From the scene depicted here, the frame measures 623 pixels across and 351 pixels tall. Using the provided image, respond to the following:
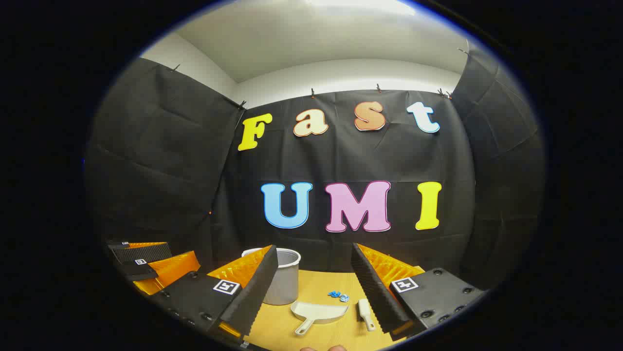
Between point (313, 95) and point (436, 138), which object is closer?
point (436, 138)

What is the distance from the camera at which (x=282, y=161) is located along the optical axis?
986 millimetres

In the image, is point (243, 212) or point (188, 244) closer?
point (188, 244)

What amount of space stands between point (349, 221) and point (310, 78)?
71.42 inches

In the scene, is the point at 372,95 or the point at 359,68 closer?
the point at 372,95

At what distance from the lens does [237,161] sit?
3.424 feet

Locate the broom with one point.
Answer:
[365,313]

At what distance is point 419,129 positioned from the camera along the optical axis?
787 millimetres

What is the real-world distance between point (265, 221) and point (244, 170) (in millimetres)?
432

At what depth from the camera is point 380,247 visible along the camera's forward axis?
0.73 meters

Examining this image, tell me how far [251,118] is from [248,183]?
57.8 cm

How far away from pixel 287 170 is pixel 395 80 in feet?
5.58

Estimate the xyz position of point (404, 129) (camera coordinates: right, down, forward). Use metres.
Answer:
(0.582, -0.357, 0.815)

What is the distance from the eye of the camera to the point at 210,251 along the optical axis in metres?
0.78

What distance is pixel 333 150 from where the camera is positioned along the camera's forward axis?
913 mm

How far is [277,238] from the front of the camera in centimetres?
89.5

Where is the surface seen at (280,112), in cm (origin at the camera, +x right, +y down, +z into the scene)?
(-24.8, -57.9, 107.2)

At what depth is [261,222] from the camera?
940mm
